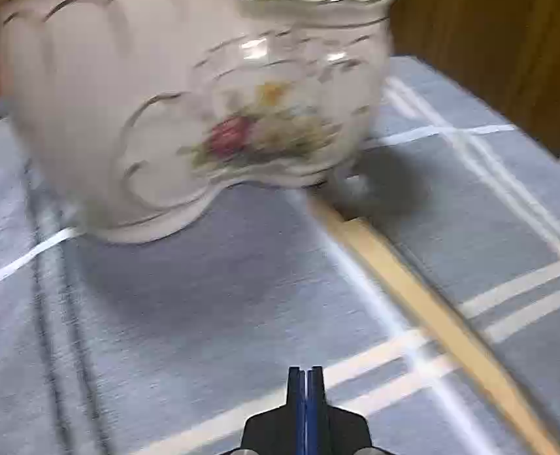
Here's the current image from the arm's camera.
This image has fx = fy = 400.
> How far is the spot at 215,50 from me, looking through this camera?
13.1 cm or so.
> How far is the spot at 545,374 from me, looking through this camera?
13.0 cm or so.
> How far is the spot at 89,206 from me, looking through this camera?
15.5 cm or so.
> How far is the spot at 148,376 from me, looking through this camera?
13.1 cm or so.
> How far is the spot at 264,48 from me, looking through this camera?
14.3 cm or so.
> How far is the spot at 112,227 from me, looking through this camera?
16.9 cm or so.
